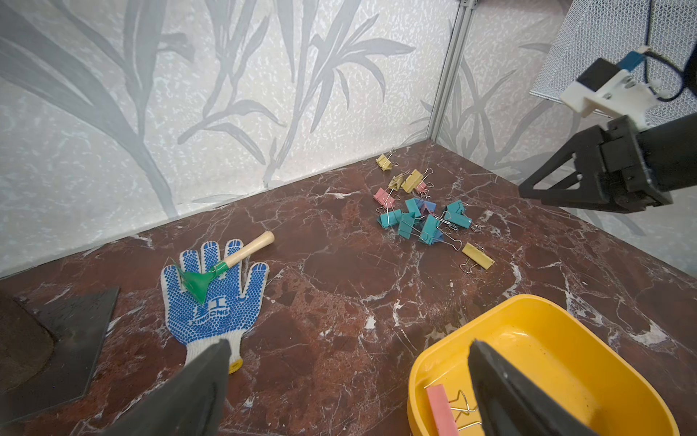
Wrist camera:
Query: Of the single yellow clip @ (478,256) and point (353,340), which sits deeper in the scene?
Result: the single yellow clip @ (478,256)
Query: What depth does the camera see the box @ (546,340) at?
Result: 13 inches
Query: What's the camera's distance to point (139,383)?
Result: 11 inches
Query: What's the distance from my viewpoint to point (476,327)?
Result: 12 inches
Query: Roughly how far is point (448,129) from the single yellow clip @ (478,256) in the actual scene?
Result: 21 inches
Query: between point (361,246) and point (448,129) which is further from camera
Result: point (448,129)
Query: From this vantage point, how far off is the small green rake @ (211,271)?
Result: 15 inches
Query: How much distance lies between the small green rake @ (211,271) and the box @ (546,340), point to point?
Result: 19 inches
